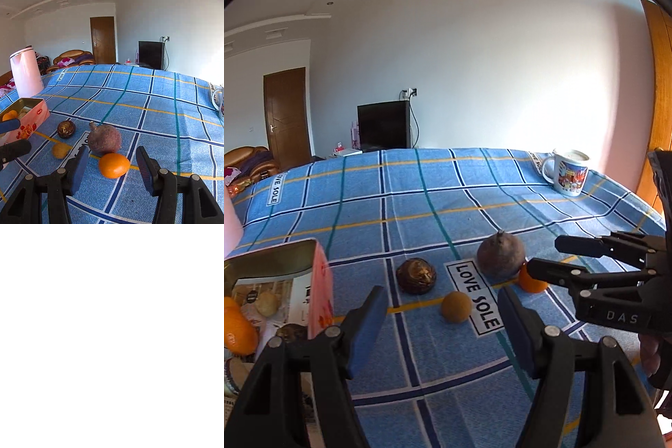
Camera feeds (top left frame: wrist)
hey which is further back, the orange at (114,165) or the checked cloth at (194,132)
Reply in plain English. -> Out of the orange at (114,165) and the checked cloth at (194,132), the one further from the camera is the checked cloth.
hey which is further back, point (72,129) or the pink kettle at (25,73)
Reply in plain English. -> Out of point (72,129) and the pink kettle at (25,73), the one further from the camera is the pink kettle at (25,73).
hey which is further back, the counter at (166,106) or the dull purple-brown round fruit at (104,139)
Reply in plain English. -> Out of the counter at (166,106) and the dull purple-brown round fruit at (104,139), the one further from the camera is the counter.
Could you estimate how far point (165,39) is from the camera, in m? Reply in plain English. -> Seen from the camera, point (165,39) lies at a depth of 1.277 metres.
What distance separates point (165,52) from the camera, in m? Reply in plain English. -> The z-distance from the camera to point (165,52) is 1.374 metres.
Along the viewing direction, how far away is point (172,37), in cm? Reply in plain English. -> In camera coordinates, point (172,37) has a depth of 114.5 centimetres.
